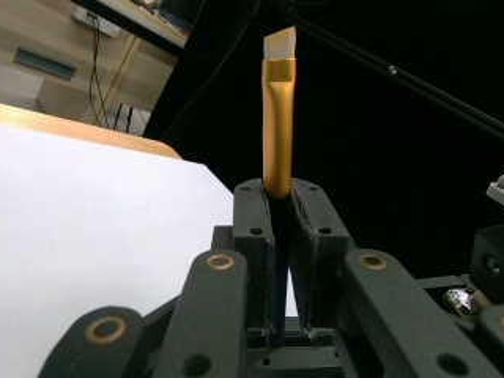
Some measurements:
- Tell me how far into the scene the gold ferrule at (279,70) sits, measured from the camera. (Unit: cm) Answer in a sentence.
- The depth of the gold ferrule at (279,70) is 9.0 cm.
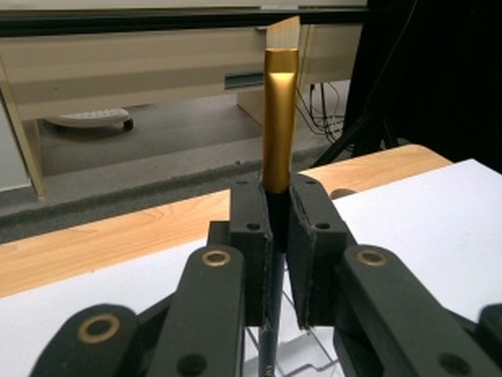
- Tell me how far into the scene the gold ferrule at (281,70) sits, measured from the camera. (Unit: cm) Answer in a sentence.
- The depth of the gold ferrule at (281,70) is 8.8 cm.
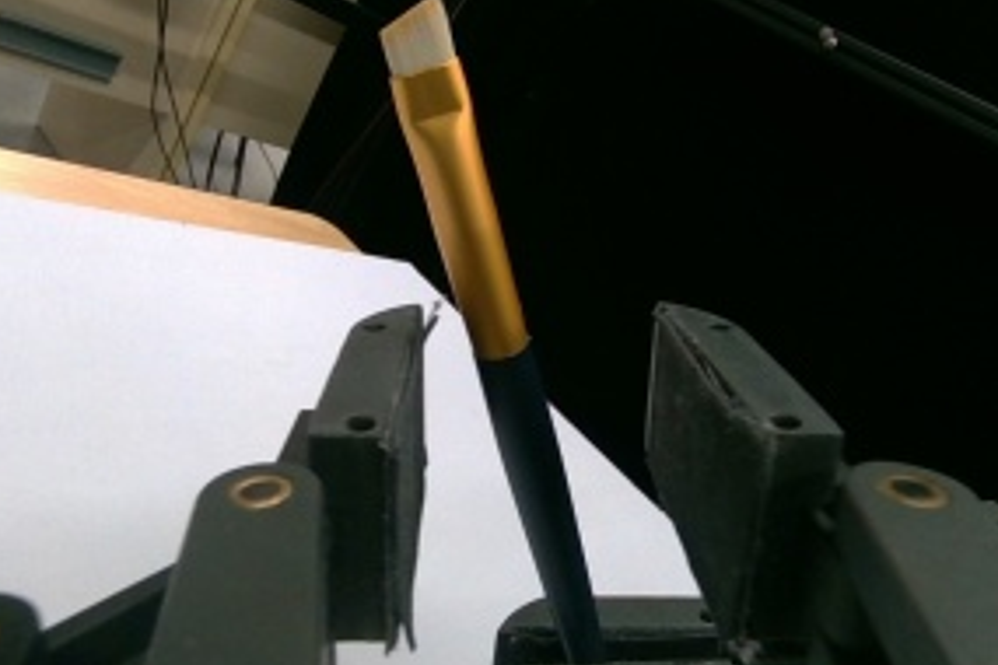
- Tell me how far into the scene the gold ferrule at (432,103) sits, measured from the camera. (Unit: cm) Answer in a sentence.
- The depth of the gold ferrule at (432,103) is 8.3 cm.
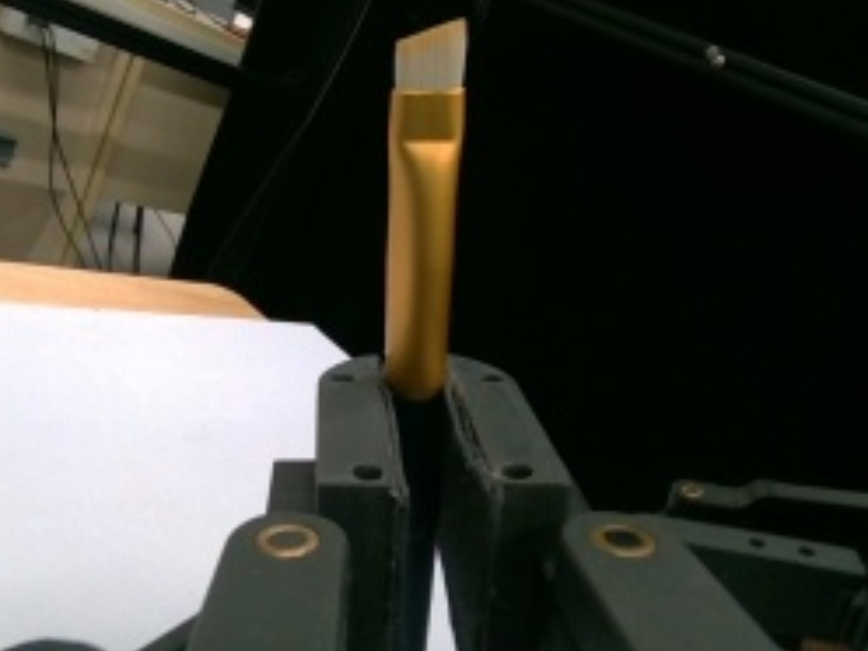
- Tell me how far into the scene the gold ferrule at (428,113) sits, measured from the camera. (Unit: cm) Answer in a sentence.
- The depth of the gold ferrule at (428,113) is 9.0 cm.
